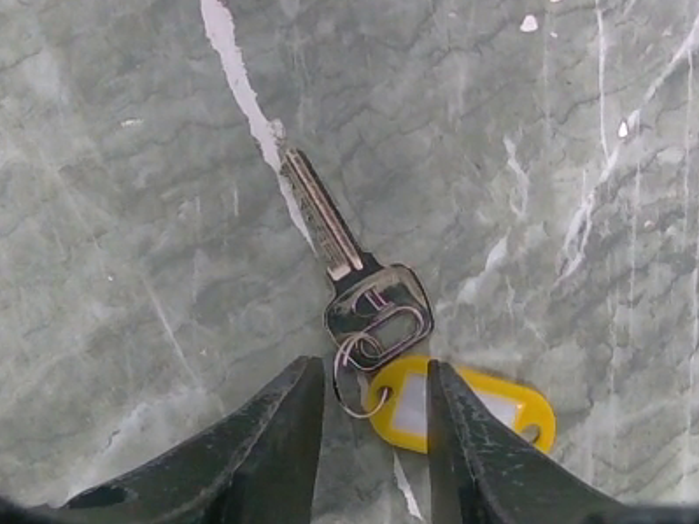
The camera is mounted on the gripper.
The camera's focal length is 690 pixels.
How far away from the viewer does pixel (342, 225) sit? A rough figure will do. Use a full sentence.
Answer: Pixel (342, 225) lies at roughly 16 centimetres from the camera.
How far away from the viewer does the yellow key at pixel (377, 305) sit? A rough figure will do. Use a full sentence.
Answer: The yellow key at pixel (377, 305) lies at roughly 16 centimetres from the camera.
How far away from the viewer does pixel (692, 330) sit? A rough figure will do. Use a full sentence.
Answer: Pixel (692, 330) lies at roughly 17 centimetres from the camera.
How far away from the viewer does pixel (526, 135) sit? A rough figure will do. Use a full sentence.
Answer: Pixel (526, 135) lies at roughly 17 centimetres from the camera.
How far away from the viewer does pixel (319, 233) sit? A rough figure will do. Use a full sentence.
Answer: Pixel (319, 233) lies at roughly 16 centimetres from the camera.
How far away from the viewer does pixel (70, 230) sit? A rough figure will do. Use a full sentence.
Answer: Pixel (70, 230) lies at roughly 15 centimetres from the camera.
